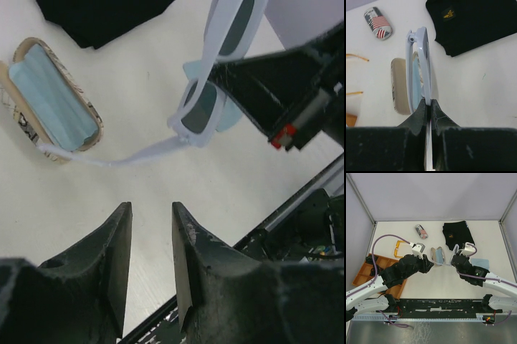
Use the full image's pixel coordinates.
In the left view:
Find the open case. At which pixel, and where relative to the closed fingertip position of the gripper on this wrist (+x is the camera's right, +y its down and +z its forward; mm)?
(54,108), offset (-145, -104, 211)

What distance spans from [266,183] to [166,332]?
30.1 centimetres

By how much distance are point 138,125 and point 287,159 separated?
1.017 ft

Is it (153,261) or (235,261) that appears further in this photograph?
(153,261)

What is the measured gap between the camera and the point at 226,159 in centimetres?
48.7

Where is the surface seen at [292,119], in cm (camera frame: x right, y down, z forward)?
(8.1, -3.5, 19.3)

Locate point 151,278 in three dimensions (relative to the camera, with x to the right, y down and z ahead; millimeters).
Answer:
(-29, 144, 377)

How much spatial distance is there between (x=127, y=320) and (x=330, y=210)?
0.34 m

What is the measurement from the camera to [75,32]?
0.40 meters

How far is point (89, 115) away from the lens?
1.142 ft

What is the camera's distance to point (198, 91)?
0.24m

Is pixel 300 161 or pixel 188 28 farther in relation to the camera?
pixel 300 161

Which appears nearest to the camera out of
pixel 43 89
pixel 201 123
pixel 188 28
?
pixel 201 123

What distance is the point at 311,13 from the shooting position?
0.63 metres

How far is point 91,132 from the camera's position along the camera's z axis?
0.35 metres

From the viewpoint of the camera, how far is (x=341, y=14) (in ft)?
1.94

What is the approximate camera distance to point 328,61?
0.601 ft

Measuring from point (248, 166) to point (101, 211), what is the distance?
274mm
